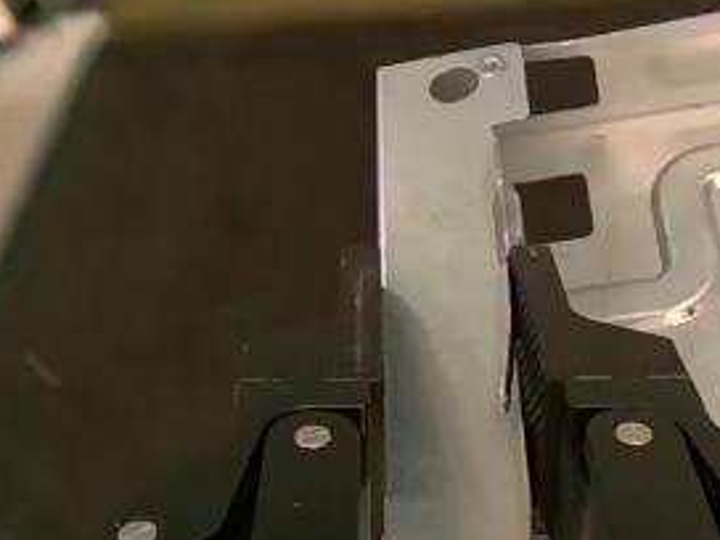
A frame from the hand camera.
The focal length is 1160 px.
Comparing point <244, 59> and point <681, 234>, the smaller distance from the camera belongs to point <681, 234>.
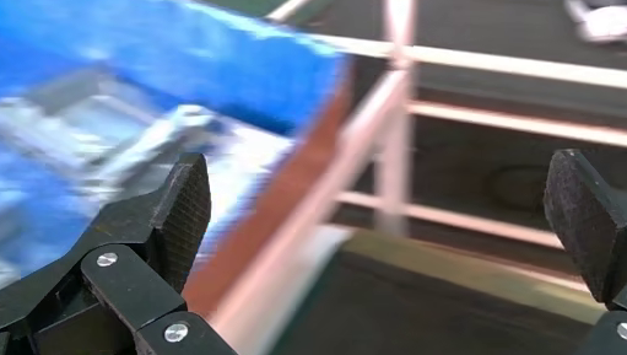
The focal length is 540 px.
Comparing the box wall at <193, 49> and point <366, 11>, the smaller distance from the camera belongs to the box wall at <193, 49>.
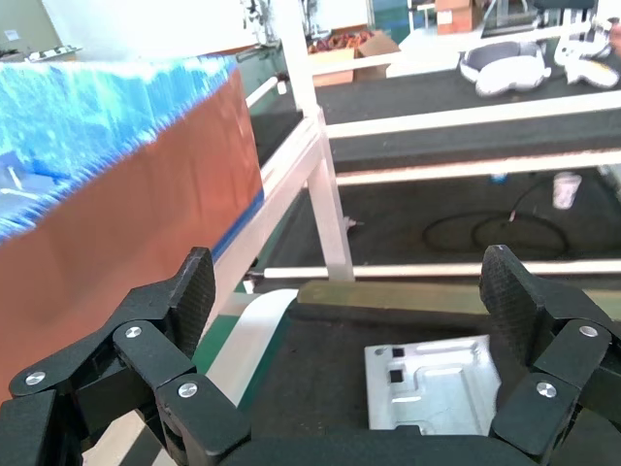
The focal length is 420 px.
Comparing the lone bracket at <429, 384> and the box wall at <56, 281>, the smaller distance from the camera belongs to the box wall.
